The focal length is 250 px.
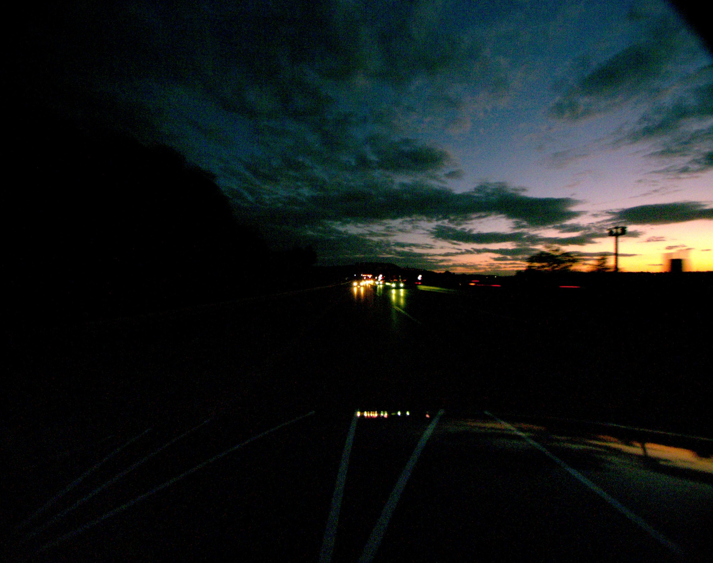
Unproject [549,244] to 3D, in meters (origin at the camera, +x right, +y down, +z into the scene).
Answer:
(34.03, -7.07, 44.47)

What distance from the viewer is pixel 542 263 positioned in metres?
47.3

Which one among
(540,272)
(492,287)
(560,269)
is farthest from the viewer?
(540,272)

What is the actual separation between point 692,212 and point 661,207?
519mm

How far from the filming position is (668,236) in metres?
4.91

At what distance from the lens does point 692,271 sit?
458cm

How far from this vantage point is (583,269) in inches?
541

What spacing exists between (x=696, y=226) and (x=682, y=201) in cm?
54

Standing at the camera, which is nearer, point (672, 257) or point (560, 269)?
point (672, 257)

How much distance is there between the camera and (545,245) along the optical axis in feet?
145

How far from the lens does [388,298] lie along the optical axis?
22.1 m

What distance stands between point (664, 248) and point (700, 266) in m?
0.62

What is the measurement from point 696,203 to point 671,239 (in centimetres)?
70

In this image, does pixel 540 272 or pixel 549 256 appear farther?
pixel 540 272

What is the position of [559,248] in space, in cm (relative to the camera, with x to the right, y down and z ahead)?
(3393, -603, 4216)

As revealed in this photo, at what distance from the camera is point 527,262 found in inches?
1944

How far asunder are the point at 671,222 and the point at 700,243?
0.58 meters

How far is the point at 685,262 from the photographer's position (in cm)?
468

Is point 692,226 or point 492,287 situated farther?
point 492,287

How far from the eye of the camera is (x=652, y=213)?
5.16m

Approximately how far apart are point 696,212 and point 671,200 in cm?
46

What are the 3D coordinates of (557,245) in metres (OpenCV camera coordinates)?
(33.94, -6.57, 42.66)

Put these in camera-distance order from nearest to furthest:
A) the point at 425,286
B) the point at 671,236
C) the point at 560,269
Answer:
the point at 671,236 < the point at 425,286 < the point at 560,269
